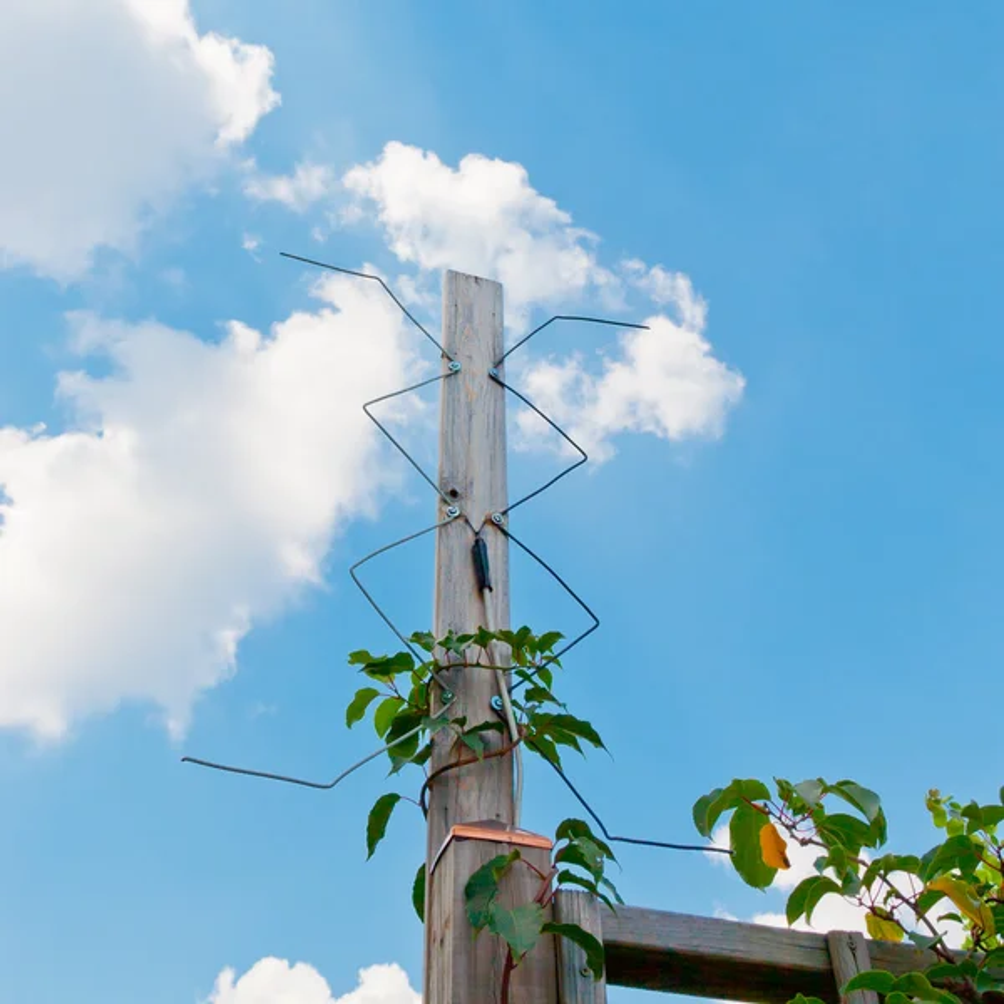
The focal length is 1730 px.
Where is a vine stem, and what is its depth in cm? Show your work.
Position in the image: (894, 891)
Endpoints: (752, 804), (954, 956)
Size in the image = √((954 − 752)² + (956 − 804)²) = 253 px
Physical size ≈ 29.8 cm
Distance = focal length × physical size / size in the image = 1730 × 29.8 / 253 = 203.8 cm
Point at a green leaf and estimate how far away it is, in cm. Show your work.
Position in the image: (748, 847)
Endpoints: (742, 804), (757, 887)
Size in the image = √((757 − 742)² + (887 − 804)²) = 84 px
Physical size ≈ 10.1 cm
Distance = focal length × physical size / size in the image = 1730 × 10.1 / 84 = 208.0 cm
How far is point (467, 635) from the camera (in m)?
2.349
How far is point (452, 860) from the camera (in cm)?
200.0
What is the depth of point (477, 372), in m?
2.697
